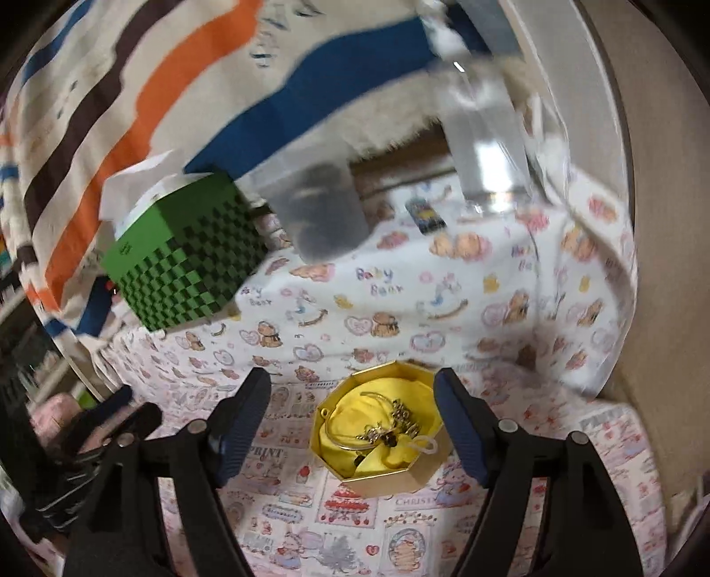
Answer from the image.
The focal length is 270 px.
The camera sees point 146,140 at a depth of 25.5 cm.
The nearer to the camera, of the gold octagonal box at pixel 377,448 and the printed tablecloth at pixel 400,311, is the gold octagonal box.
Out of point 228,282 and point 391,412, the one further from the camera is point 228,282.
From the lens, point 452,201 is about 25.5 cm away.
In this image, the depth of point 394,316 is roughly 24.7 cm.
